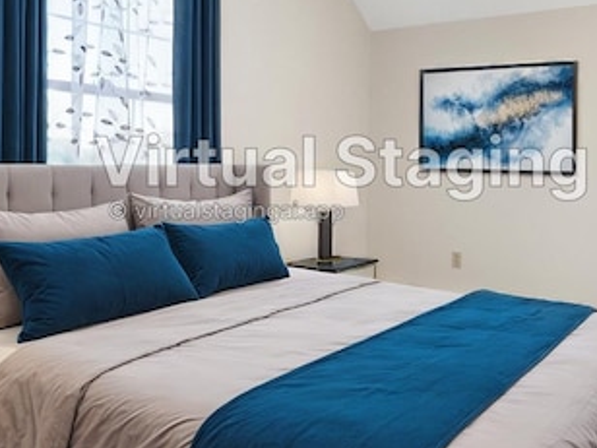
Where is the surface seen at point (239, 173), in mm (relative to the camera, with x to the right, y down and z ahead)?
(-340, -317, 3864)

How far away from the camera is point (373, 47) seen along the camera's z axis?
5.13 m

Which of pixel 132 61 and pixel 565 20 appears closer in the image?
pixel 132 61

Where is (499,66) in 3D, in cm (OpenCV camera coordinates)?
(151, -119, 440)

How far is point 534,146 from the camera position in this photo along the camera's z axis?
427cm

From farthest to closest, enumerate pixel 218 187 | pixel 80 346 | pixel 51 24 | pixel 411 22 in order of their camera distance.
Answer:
pixel 411 22
pixel 218 187
pixel 51 24
pixel 80 346

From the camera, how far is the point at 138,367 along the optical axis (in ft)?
6.65

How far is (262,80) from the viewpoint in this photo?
4150mm

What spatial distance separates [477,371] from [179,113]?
2.38 m

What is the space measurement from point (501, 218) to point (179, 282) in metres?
2.67

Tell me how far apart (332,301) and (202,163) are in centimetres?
133

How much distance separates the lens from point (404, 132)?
16.3 ft

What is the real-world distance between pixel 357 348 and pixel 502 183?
9.21 ft

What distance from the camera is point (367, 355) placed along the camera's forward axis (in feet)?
6.63

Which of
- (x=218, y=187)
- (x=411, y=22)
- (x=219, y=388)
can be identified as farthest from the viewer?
(x=411, y=22)

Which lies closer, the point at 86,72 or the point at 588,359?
the point at 588,359

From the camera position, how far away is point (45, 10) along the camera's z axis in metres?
2.90

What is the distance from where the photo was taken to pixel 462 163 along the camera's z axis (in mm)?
4669

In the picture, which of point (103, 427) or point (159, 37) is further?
point (159, 37)

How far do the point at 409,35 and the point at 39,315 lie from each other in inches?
141

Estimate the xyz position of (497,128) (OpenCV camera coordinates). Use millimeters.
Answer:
(1505, -718, 4451)

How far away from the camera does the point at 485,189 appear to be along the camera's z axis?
15.0 feet

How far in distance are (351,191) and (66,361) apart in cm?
245
